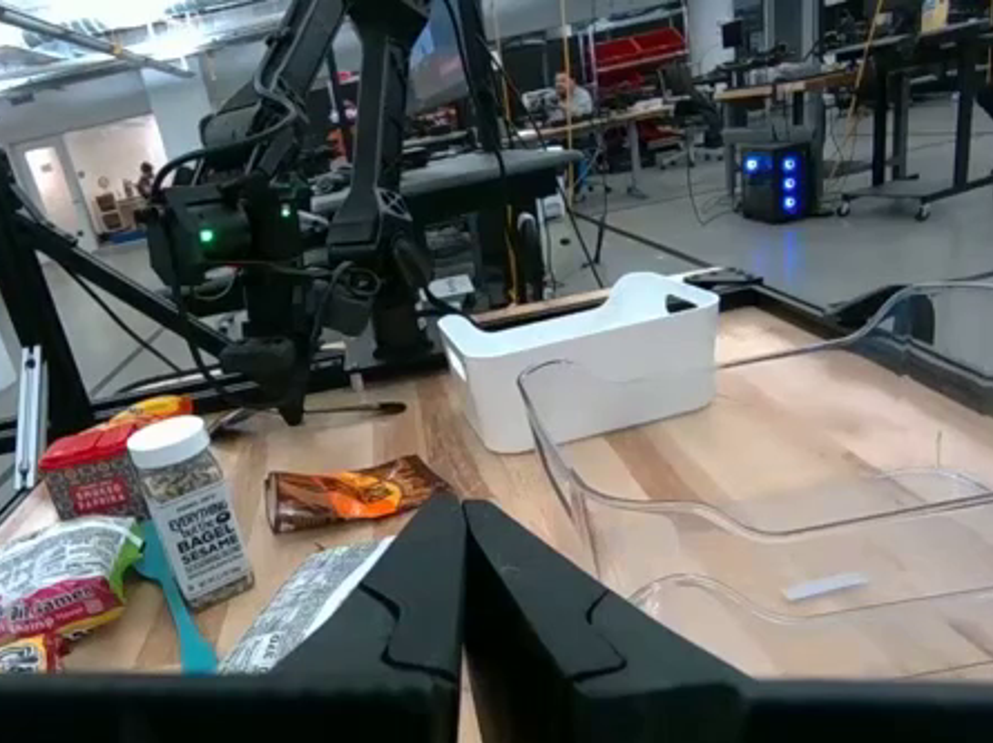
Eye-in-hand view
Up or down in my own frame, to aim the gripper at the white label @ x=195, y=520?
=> Down.
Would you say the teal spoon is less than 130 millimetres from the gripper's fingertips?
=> No.
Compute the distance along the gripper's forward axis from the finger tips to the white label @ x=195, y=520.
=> 276 millimetres.
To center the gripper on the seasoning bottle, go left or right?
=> Left.
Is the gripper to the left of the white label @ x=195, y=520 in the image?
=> No.
